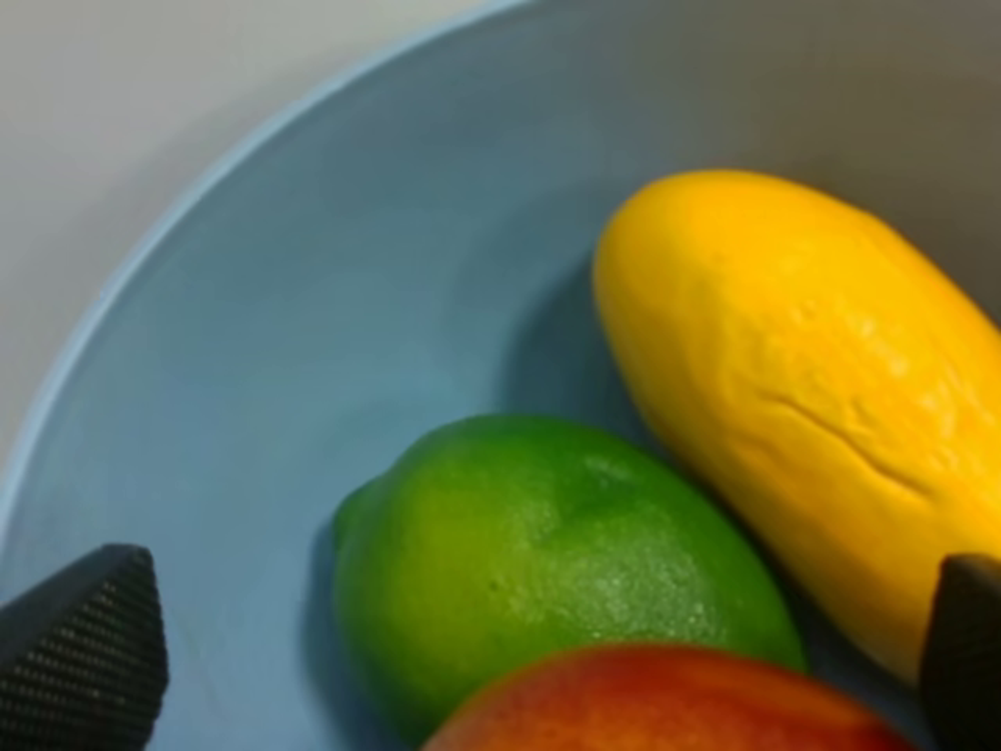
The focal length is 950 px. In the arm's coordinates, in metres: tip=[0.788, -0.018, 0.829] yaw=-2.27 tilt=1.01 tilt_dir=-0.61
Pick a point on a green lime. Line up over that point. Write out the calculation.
Green lime: at (549, 546)
Spot straight below the gripper: (553, 664)
Offset right in the image ≈ 0.001 m
Offset up in the image ≈ 0.018 m
Image right, in the arm's axes = (cos(yaw), sin(yaw)) = (cos(-2.27), sin(-2.27)) = (-0.644, -0.765)
Image up, in the arm's axes = (-sin(yaw), cos(yaw)) = (0.765, -0.644)
Move = offset right * image right + offset up * image up = 0.001 * (-0.644, -0.765) + 0.018 * (0.765, -0.644) = (0.013, -0.012) m
New position = tip + move = (0.788, -0.018) + (0.013, -0.012) = (0.801, -0.030) m
Distance to move = sqrt(0.013^2 + (-0.012)^2) = 0.018 m
Lined up already (within 0.02 m)? 0.018 < 0.02, so yes
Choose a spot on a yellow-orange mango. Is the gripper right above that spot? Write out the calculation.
Yellow-orange mango: at (796, 391)
Spot straight below the gripper: (553, 664)
Offset right in the image ≈ 0.042 m
Offset up in the image ≈ 0.040 m
Image right, in the arm's axes = (cos(yaw), sin(yaw)) = (cos(-2.27), sin(-2.27)) = (-0.644, -0.765)
Image up, in the arm's axes = (-sin(yaw), cos(yaw)) = (0.765, -0.644)
Move = offset right * image right + offset up * image up = 0.042 * (-0.644, -0.765) + 0.040 * (0.765, -0.644) = (0.004, -0.058) m
New position = tip + move = (0.788, -0.018) + (0.004, -0.058) = (0.792, -0.076) m
Distance to move = sqrt(0.004^2 + (-0.058)^2) = 0.058 m
Lined up (within 0.02 m)? 0.058 >= 0.02, so no
